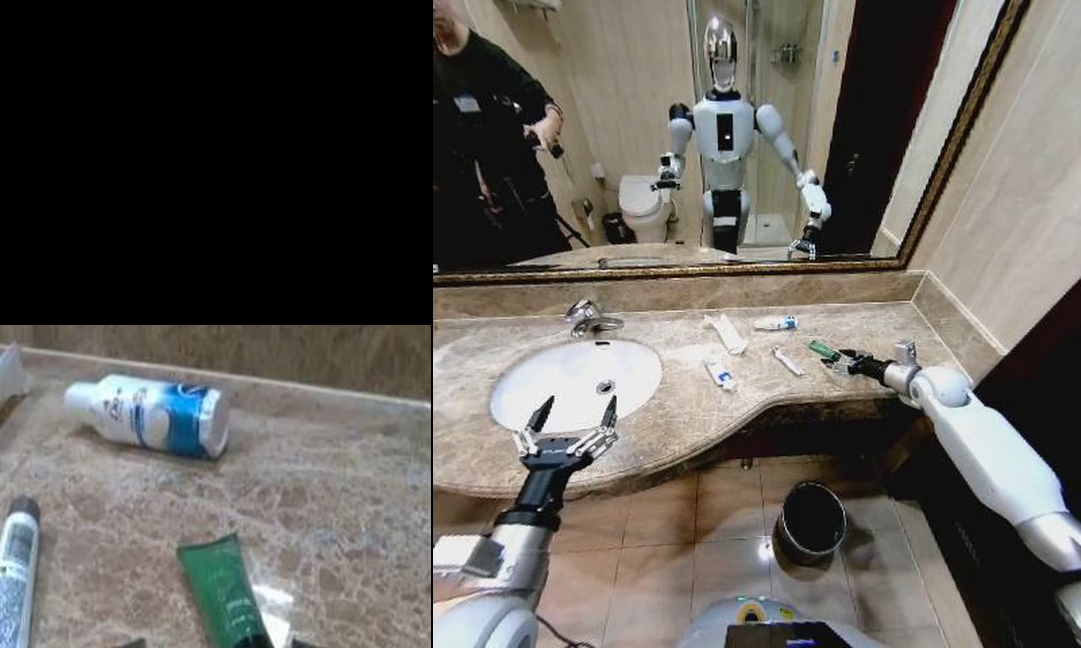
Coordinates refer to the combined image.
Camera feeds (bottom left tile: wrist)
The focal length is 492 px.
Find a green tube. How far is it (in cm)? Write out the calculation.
Position in the image: (231, 612)
Endpoints: (211, 639), (263, 621)
Size in pixels = sqrt((263 - 211)^2 + (639 - 621)^2) = 55 px
Physical size: about 2.6 cm
Distance = focal length * physical size / size in pixels = 492 * 2.6 / 55 = 23.3 cm
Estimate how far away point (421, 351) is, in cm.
37.2
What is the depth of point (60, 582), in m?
0.294
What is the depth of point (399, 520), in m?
0.297
